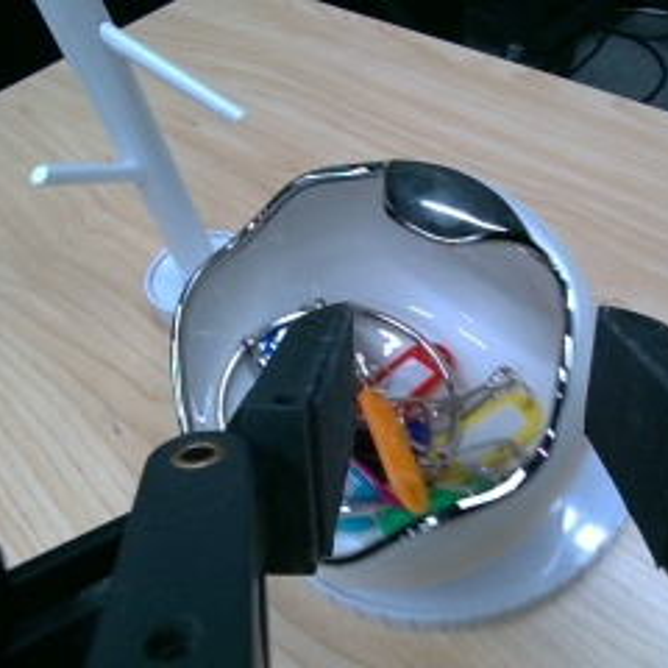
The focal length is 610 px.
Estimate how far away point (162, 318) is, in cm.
29.9
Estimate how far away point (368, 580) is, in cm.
16.0
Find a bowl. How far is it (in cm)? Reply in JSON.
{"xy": [496, 418], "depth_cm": 21.1}
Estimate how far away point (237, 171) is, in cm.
38.0
